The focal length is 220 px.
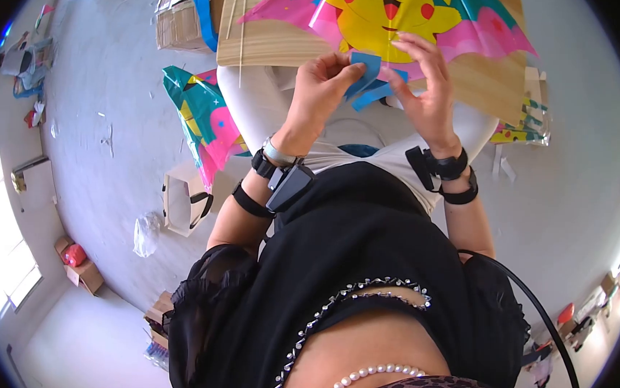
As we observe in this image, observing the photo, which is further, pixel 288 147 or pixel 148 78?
pixel 148 78

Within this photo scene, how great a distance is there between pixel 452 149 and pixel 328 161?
26.1 cm

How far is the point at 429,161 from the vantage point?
0.298 meters

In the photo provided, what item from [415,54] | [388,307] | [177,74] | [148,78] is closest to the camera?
[388,307]

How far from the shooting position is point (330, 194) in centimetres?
37.2

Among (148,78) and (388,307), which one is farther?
(148,78)

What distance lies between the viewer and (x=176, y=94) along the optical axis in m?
0.681

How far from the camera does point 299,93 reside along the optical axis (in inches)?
9.80

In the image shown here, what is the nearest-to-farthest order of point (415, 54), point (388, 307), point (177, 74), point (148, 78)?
1. point (388, 307)
2. point (415, 54)
3. point (177, 74)
4. point (148, 78)

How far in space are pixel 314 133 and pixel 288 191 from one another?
0.266 feet

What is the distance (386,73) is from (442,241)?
0.729ft

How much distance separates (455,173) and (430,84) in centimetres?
13.4

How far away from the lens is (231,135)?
721mm

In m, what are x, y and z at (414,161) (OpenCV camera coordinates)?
(0.165, -0.051, 0.321)

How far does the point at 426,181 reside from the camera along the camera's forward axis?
319 mm

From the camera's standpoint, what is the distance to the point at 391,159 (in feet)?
1.677

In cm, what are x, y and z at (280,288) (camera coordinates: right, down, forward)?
(-2.7, 8.9, 19.4)

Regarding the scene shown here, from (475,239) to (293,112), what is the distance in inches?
13.78

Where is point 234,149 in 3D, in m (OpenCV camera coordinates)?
(-0.270, -0.160, 0.753)

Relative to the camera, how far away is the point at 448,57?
0.346m

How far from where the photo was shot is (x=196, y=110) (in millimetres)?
700

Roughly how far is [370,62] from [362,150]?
31.5cm

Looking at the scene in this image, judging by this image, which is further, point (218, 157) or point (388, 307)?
point (218, 157)
